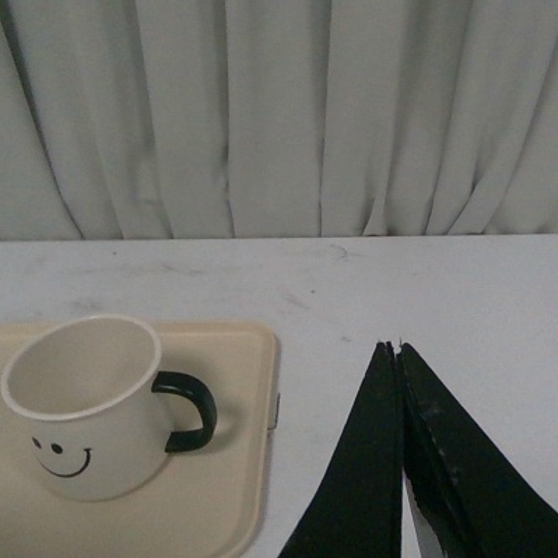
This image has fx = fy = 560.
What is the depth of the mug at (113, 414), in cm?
37.5
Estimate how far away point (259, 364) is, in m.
0.470
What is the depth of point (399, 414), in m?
0.077
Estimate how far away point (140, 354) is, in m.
0.386
